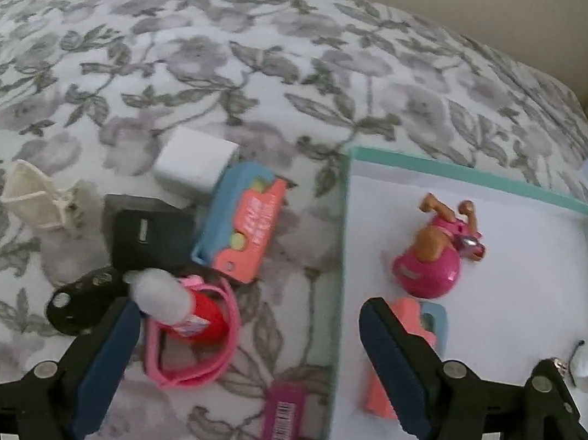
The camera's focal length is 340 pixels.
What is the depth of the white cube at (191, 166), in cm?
22.5
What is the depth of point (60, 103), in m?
0.268
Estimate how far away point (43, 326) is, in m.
0.182
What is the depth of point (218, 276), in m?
0.182
